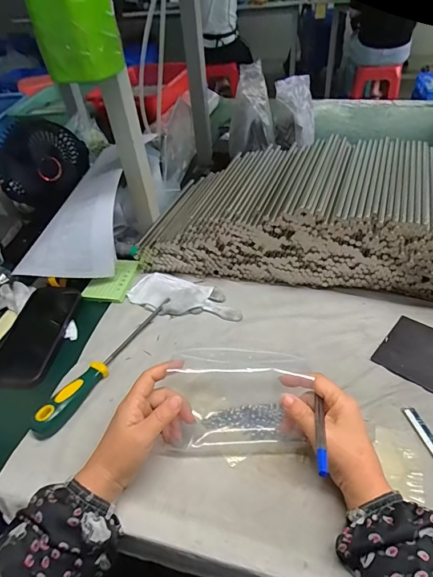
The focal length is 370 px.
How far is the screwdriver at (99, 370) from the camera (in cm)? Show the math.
Opposite edges: (33, 435), (170, 299)
True span across the view ≈ 25.3 cm
Span in the image = √((170 - 33)² + (435 - 299)²) = 193 px
Distance from the camera = focal length × true span / span in the image = 370 × 25.3 / 193 = 48.5 cm
